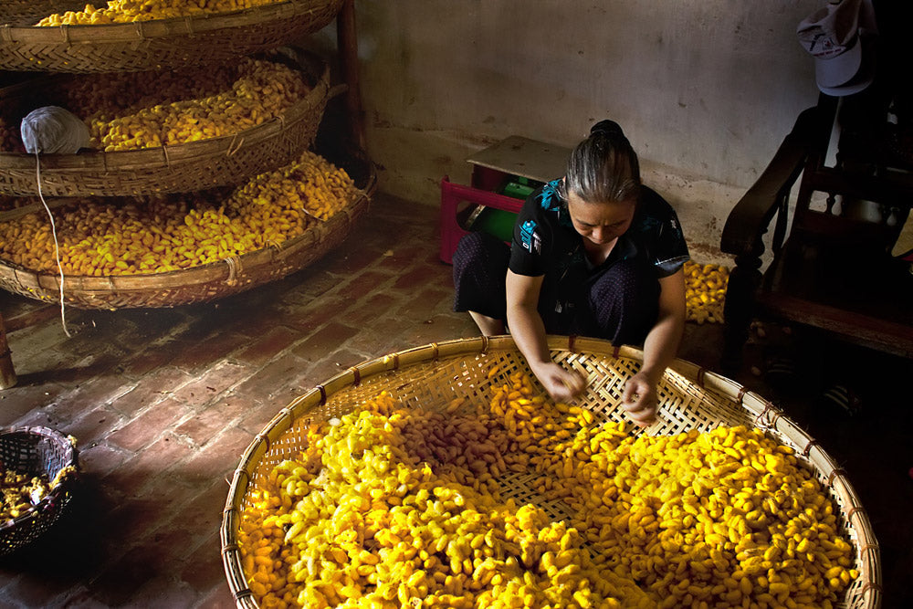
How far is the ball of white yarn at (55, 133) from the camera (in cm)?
263.5
